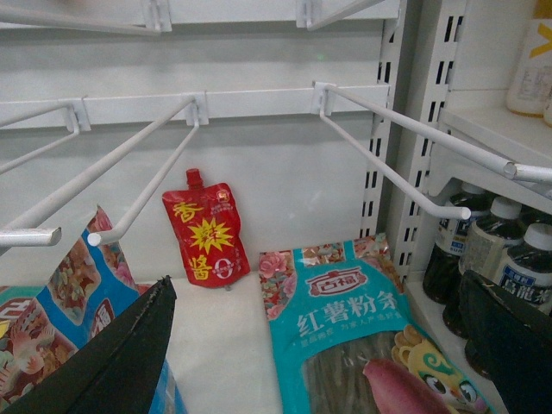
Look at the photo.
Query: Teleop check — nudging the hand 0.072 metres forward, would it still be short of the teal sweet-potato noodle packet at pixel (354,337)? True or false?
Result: true
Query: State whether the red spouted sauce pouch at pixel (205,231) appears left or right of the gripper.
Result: left
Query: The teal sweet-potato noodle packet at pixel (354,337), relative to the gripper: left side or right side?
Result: right
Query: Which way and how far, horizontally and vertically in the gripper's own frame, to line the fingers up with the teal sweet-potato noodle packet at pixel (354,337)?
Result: right 6.8 centimetres and down 23.3 centimetres
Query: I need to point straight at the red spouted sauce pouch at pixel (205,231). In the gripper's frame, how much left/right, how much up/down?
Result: left 11.6 centimetres and down 19.4 centimetres
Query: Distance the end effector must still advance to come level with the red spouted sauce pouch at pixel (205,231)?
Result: roughly 33.0 centimetres
